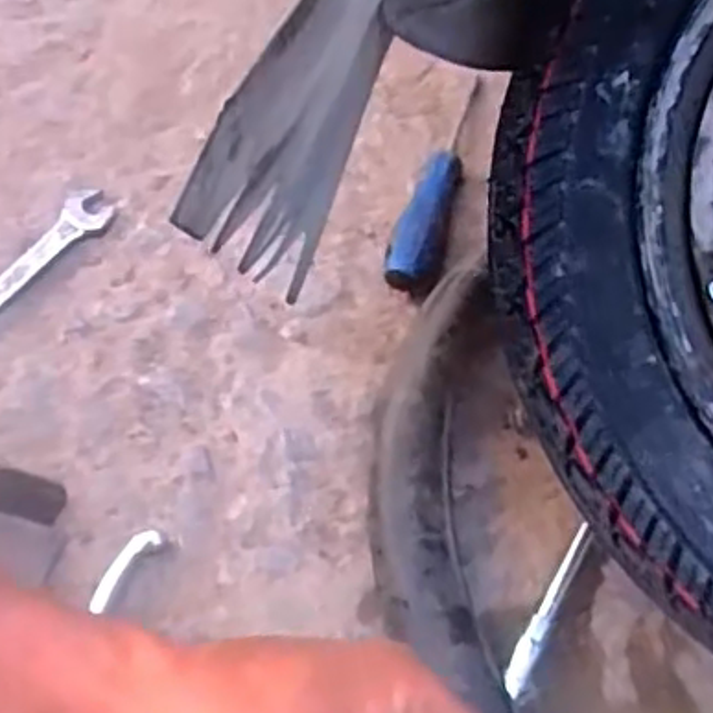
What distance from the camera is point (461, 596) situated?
0.501 m

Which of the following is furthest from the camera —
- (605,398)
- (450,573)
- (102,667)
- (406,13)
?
(450,573)

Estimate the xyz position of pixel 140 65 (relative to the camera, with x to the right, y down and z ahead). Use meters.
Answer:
(-0.151, -0.204, 0.715)

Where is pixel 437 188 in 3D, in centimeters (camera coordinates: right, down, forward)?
(4.9, -10.2, 61.9)

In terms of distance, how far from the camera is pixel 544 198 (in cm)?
34.7

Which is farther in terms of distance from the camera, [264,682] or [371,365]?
[371,365]

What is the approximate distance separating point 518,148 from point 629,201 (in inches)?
1.66

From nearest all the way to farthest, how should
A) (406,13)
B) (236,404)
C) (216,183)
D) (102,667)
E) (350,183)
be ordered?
(216,183)
(102,667)
(406,13)
(236,404)
(350,183)

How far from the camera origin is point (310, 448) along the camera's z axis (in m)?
0.568

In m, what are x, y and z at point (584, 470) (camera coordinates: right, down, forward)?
(0.077, 0.038, 0.348)

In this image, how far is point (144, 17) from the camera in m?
0.748

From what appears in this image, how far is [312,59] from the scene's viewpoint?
269mm

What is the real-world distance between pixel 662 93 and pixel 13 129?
1.633 feet

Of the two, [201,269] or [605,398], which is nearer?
[605,398]

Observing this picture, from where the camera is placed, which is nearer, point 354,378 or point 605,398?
point 605,398

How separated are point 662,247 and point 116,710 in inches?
8.75

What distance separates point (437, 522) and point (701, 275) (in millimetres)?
219

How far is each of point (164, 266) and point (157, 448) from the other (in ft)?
0.395

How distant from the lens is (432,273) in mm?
607

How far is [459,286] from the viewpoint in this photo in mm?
561

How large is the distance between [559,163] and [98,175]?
1.348ft

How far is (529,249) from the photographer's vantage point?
1.143ft

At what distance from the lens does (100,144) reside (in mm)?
684
